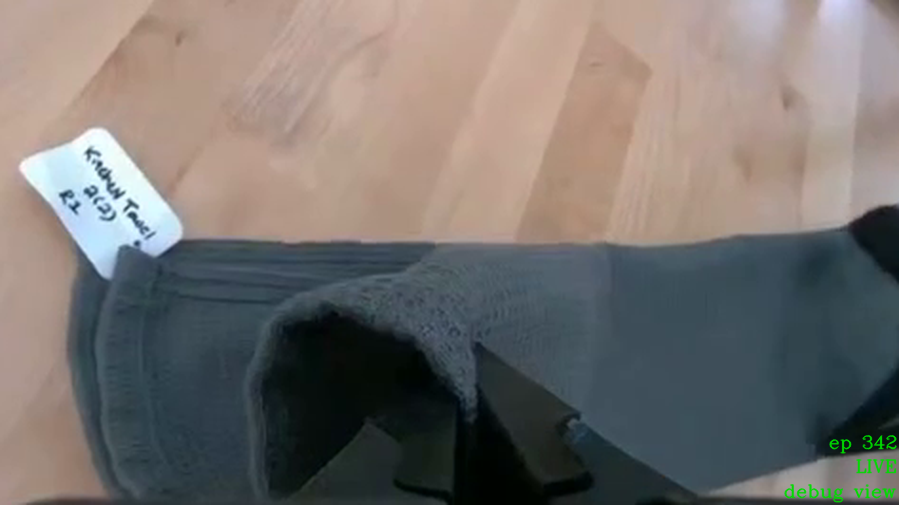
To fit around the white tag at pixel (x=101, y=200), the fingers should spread 0.03 meters.
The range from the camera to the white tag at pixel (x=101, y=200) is 0.22 meters.
